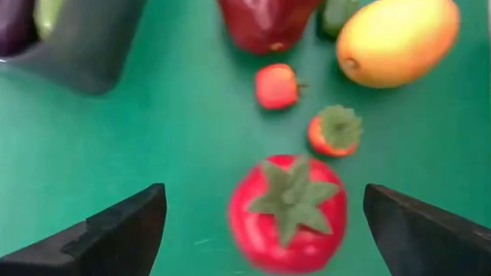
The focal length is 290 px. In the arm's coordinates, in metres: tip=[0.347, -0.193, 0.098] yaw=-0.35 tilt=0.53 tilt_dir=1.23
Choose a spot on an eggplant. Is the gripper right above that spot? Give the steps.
Eggplant: pixel (4, 1)
Going straight down, the gripper lands at: (262, 196)
Gap right in the image ≈ -0.170 m
Gap up in the image ≈ 0.130 m
Image right, in the arm's axes = (cos(yaw), sin(yaw)) = (cos(-0.35), sin(-0.35)) = (0.939, -0.343)
Image up, in the arm's axes = (-sin(yaw), cos(yaw)) = (0.343, 0.939)
Move = gap right × image right + gap up × image up = -0.170 × (0.939, -0.343) + 0.130 × (0.343, 0.939) = (-0.115, 0.180) m
New position = tip + move = (0.347, -0.193) + (-0.115, 0.180) = (0.232, -0.013) m
Length of the move = √((-0.115)² + 0.180²) = 0.214 m
Lined up (within 0.02 m)? 0.214 ≥ 0.02, so no
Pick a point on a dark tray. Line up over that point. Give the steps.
Dark tray: pixel (80, 57)
Going straight down, the gripper lands at: (262, 196)
Gap right in the image ≈ -0.108 m
Gap up in the image ≈ 0.084 m
Image right, in the arm's axes = (cos(yaw), sin(yaw)) = (cos(-0.35), sin(-0.35)) = (0.939, -0.343)
Image up, in the arm's axes = (-sin(yaw), cos(yaw)) = (0.343, 0.939)
Move = gap right × image right + gap up × image up = -0.108 × (0.939, -0.343) + 0.084 × (0.343, 0.939) = (-0.073, 0.116) m
New position = tip + move = (0.347, -0.193) + (-0.073, 0.116) = (0.274, -0.077) m
Length of the move = √((-0.073)² + 0.116²) = 0.137 m
Lined up to begin with (within 0.02 m)? 0.137 ≥ 0.02, so no
